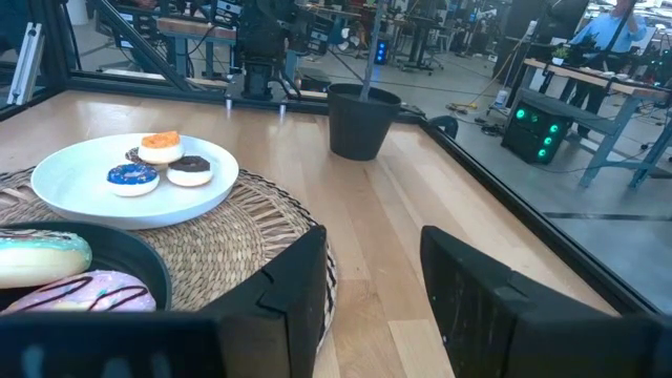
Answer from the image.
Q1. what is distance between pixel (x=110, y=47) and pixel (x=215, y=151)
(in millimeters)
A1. About 501 millimeters.

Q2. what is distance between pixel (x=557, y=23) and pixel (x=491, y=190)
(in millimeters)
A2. About 4054 millimeters.

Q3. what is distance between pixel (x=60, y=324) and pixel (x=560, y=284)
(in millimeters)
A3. About 428 millimeters.

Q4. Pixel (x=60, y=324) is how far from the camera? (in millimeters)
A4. Estimated at 35 millimeters.

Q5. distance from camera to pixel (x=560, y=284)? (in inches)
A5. Its depth is about 14.1 inches.

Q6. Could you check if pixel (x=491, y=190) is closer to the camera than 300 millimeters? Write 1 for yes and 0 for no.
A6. 0

